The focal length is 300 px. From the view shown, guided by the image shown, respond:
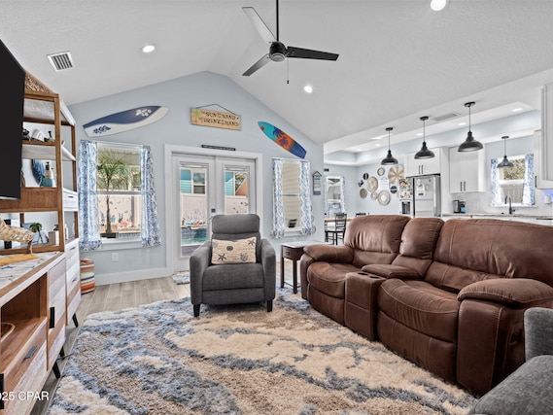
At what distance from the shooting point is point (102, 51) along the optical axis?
3.22 metres

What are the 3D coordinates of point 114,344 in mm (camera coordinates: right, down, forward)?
(-1293, 1097, 2471)

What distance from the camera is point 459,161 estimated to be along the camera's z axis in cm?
643

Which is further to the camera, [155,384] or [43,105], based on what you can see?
[43,105]

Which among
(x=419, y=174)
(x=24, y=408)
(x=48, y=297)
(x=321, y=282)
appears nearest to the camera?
(x=24, y=408)

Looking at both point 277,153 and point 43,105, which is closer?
point 43,105

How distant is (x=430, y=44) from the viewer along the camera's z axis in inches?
124

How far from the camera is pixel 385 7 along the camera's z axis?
2.97 metres

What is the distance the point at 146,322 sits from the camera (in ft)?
9.58

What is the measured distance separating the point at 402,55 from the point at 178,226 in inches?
161

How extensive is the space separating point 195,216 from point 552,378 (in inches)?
192

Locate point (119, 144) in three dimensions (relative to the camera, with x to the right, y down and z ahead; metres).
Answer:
(-2.32, -0.93, 4.56)

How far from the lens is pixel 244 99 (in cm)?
557

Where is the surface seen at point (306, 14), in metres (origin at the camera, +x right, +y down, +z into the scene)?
(0.34, -2.18, 3.38)

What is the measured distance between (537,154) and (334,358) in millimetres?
5079

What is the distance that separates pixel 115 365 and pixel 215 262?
4.29 feet

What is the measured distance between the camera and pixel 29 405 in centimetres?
141

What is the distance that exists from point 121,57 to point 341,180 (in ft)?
24.1

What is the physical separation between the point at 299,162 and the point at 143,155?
2848 mm

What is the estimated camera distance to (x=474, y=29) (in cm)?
280

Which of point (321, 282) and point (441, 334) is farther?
point (321, 282)

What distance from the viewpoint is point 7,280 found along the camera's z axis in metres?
1.39

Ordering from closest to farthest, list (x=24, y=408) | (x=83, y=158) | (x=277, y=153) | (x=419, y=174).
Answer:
(x=24, y=408) < (x=83, y=158) < (x=277, y=153) < (x=419, y=174)
